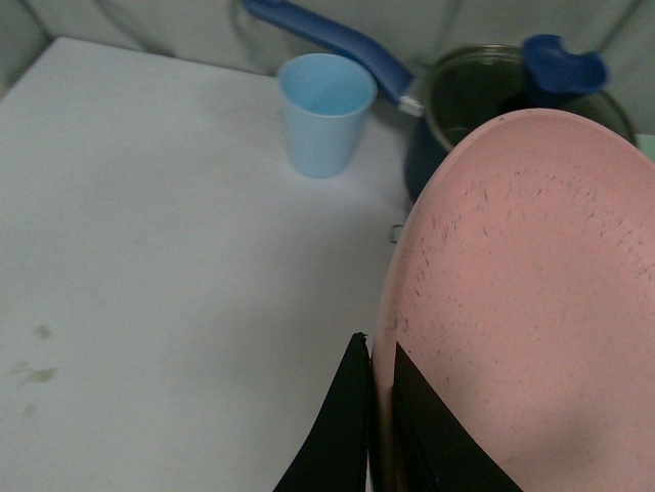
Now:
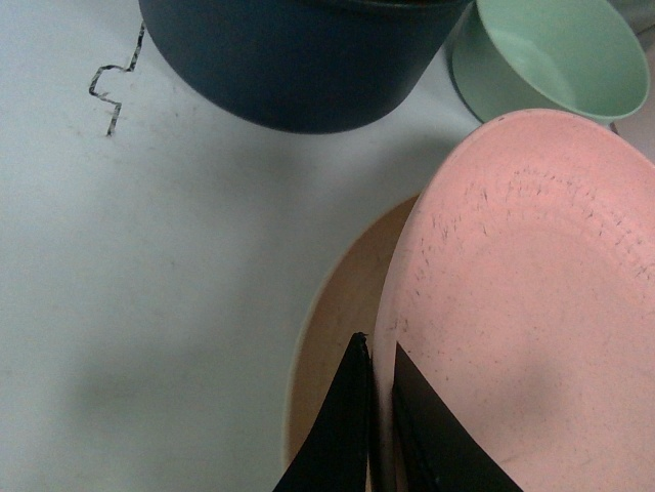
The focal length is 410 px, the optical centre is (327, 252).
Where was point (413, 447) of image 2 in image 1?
on the gripper
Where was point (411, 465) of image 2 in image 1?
on the gripper
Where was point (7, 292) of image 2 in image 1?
hidden
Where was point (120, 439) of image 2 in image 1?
hidden
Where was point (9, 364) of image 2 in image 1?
hidden
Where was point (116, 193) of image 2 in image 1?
hidden
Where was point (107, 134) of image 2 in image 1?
hidden
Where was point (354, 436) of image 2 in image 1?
on the gripper
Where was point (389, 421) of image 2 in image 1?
on the gripper
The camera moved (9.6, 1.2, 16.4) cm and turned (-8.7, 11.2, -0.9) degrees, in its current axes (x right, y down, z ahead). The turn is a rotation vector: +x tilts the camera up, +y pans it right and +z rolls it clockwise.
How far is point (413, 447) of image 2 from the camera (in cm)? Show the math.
In image 1: it moves with the camera, so can't triangulate
Depth ≈ 6.8 cm
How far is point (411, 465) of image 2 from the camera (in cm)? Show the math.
In image 1: it moves with the camera, so can't triangulate
Depth ≈ 7.0 cm
